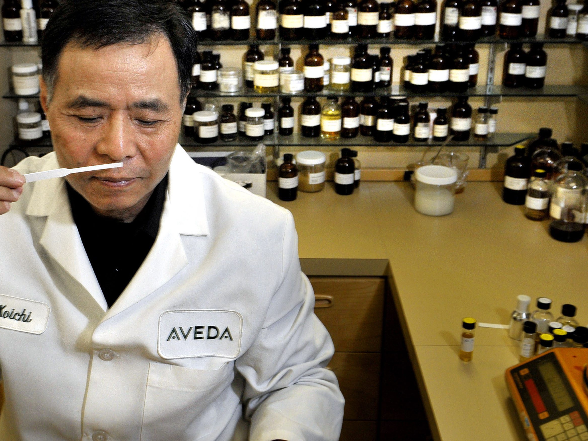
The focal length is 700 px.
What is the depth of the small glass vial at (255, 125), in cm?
258.4
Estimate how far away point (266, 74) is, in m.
2.531
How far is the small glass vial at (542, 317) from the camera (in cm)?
172.4
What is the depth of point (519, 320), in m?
1.733
